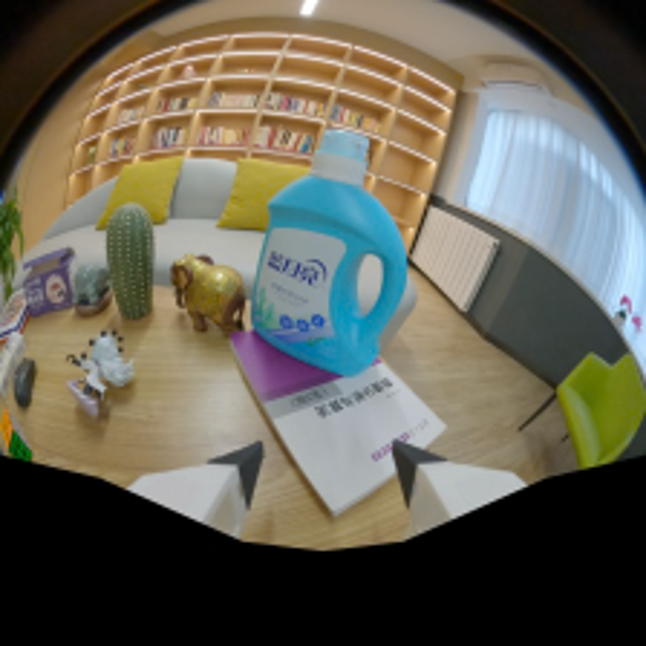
Does the spot at (471, 142) sit beyond the 100 cm mark from the camera?
Yep.
How far does the big blue detergent bottle located at (324, 272) lie from the point of view of this shot? Tell me briefly.
It's roughly 25.8 cm from the lens.
Compute the norm of the vector from the green cactus located at (131, 260) to the white book located at (353, 428). Tell me briefly.
I'd say 36.4 cm.
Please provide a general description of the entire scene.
An open gripper faces a wooden table holding a blue bottle, a book, a cactus-shaped object, a golden elephant figurine and several other small items. Behind the table are a light-coloured sofa with yellow cushions and a large illuminated bookshelf. A curtained window, a white radiator and a lime-green chair are on the right side of the room.
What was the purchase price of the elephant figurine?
The photo cannot tell.
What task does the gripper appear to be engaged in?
The open gripper appears to be preparing to pick up or move an item on the table, although the exact target is unclear.
